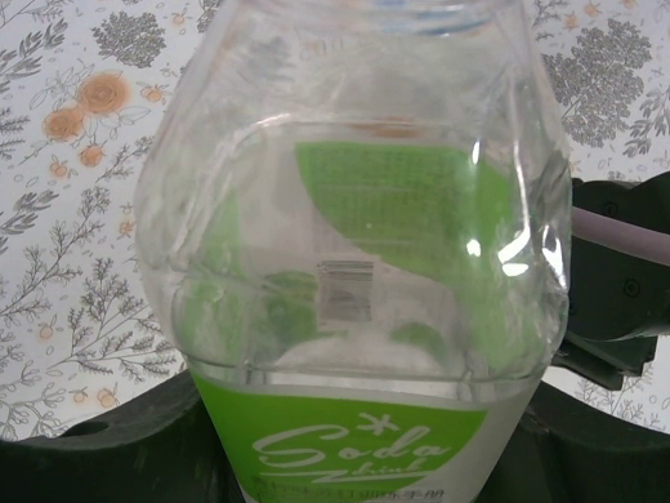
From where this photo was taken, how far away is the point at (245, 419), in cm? Approx. 7.6 cm.
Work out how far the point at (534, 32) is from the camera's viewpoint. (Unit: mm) Approx. 488 mm.
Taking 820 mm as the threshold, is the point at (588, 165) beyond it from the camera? No.
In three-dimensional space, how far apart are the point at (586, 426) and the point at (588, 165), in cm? Approx. 43.5 cm.
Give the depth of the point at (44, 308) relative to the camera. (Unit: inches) Approx. 15.1 in.
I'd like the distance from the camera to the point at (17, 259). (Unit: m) Approx. 0.393 m.
